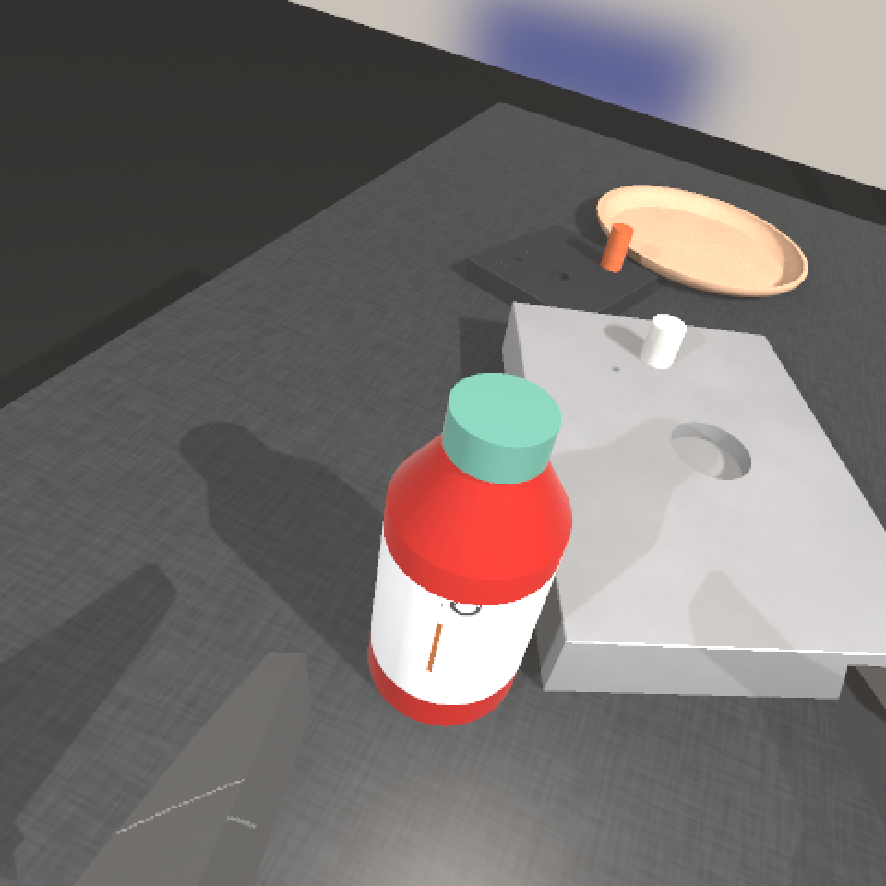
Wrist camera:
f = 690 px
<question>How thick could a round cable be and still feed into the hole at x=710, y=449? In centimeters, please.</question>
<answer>Around 4.0 centimetres</answer>
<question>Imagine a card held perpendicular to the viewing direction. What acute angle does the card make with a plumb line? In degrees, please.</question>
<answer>Around 42 degrees</answer>
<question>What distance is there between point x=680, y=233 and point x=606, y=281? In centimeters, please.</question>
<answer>Around 15.8 centimetres</answer>
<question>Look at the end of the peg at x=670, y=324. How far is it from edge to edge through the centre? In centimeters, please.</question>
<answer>Around 1.8 centimetres</answer>
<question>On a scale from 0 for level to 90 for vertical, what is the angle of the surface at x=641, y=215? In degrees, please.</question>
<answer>Around 1 degree</answer>
